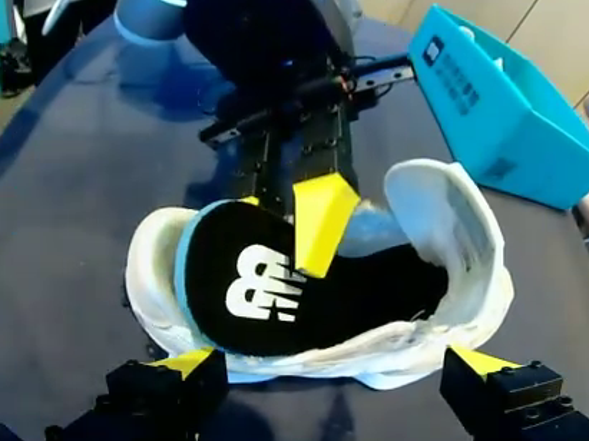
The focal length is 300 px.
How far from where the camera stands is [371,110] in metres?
0.39

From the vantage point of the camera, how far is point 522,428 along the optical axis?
44 mm

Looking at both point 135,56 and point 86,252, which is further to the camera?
point 135,56

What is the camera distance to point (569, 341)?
0.25m

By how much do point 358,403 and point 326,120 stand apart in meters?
0.19

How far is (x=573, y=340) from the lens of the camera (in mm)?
257

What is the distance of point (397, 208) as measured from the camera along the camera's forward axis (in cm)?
14.2

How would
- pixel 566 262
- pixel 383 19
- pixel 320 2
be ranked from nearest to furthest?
pixel 320 2 < pixel 566 262 < pixel 383 19

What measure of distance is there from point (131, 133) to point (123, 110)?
0.156 feet

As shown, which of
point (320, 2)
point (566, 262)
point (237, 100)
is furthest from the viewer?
point (566, 262)

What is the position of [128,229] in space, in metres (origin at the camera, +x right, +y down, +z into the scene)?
(-0.142, 0.006, 0.229)

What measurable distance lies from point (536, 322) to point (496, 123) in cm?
25.2

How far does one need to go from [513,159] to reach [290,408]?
0.38 metres

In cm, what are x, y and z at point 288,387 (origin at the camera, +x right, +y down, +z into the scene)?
(-0.7, 11.7, 19.1)

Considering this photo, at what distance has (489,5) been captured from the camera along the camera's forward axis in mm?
1407

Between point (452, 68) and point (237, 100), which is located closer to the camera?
point (237, 100)

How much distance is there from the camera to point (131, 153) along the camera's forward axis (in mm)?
270

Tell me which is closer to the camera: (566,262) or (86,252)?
(86,252)

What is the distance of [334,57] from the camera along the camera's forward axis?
0.14m

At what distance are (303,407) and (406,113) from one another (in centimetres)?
40.4

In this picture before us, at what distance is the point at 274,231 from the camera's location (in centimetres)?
12.5

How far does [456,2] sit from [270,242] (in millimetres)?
2347

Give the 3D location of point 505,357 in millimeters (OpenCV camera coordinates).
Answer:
(211, 139, 229)
